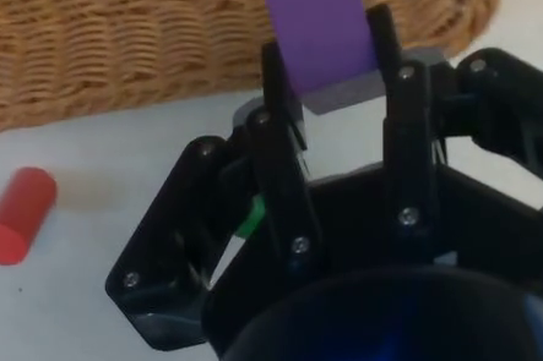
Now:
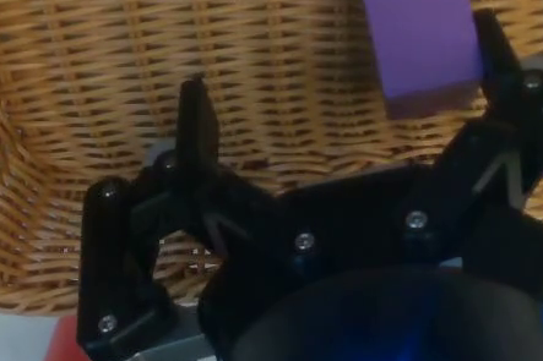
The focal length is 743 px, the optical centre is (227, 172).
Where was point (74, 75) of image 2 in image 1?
out of view
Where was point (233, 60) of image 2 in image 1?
out of view
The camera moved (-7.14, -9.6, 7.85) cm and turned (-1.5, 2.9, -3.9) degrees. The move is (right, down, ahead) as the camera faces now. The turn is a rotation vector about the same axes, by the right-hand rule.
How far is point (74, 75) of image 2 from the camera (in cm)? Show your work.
In image 1: out of view, so can't triangulate
Estimated depth ≈ 29.0 cm
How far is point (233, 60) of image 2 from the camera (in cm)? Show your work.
In image 1: out of view, so can't triangulate
Estimated depth ≈ 28.3 cm
